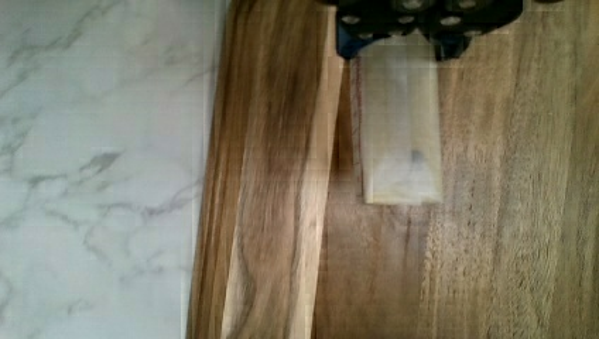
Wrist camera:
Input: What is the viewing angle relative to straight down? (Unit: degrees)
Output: 6
